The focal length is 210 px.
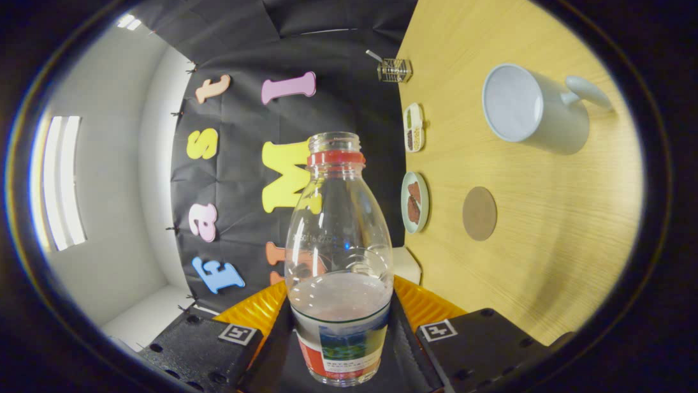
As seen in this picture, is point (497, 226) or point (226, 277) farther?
point (226, 277)

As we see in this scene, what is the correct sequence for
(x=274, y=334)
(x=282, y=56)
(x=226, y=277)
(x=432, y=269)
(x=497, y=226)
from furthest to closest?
1. (x=226, y=277)
2. (x=282, y=56)
3. (x=432, y=269)
4. (x=497, y=226)
5. (x=274, y=334)

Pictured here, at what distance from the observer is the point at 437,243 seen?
460mm

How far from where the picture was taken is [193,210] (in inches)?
37.68

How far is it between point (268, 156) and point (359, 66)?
64.9 cm

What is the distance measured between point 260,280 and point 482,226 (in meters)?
1.042

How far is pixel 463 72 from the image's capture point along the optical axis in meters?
0.252

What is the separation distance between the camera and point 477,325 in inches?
2.34

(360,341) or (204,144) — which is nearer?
(360,341)

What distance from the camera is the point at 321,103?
0.827 m

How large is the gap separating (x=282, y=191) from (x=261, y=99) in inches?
21.32

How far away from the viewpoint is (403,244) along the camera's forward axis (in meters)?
0.821

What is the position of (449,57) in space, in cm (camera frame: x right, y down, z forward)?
(20.0, -30.6, 28.1)

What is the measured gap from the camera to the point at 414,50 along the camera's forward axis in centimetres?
42.4

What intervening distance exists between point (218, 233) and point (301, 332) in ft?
3.590

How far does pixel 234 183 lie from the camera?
0.914 m

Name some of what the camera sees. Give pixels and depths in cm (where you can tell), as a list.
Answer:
- wooden table (536, 263)
- clear plastic bottle (338, 257)
- small glass jar (394, 70)
- white cup (533, 117)
- round brown coaster (479, 213): 28.6 cm

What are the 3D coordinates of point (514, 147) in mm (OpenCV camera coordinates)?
(205, -69, 190)
